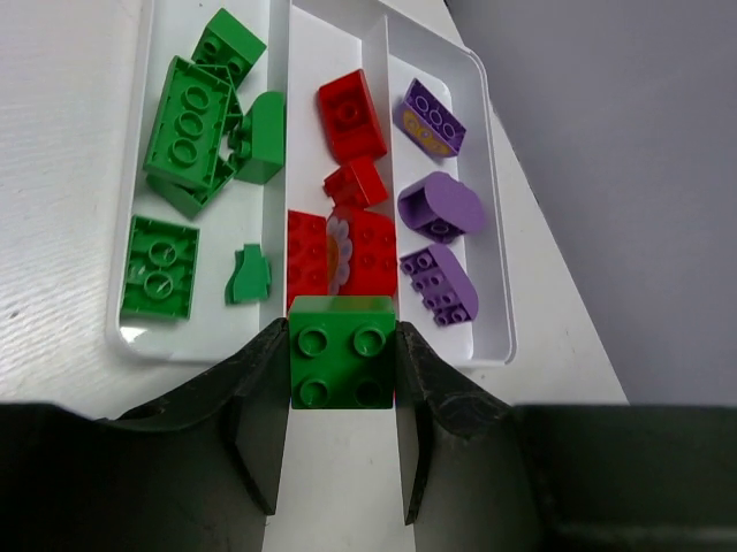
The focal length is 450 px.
**Question:** how far between the spot at (182, 143) and the spot at (219, 244)
Measure in cm. Answer in JSON.
**Answer:** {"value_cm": 6}

**Question:** Of the spot at (46, 211) and the spot at (219, 244), which lies nearer to the camera? Answer in JSON.
**Answer:** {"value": "spot at (46, 211)"}

**Question:** Answer this for the image: the spot at (119, 258) closer to the camera than the spot at (587, 269)? Answer in JSON.
**Answer:** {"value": true}

**Question:** Give me the depth of the spot at (40, 362). Measure in cm. Answer in JSON.
**Answer:** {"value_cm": 20}

**Question:** Less than 51 cm from the camera: is that where the spot at (182, 143) is? Answer in JSON.
**Answer:** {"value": true}

**Question:** Is the separation between the spot at (218, 81) and the camera under 20 cm? Answer in JSON.
**Answer:** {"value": false}

**Question:** What's the 3D distance the spot at (218, 81) to the spot at (587, 269) (cm)? Answer in JSON.
**Answer:** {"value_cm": 45}

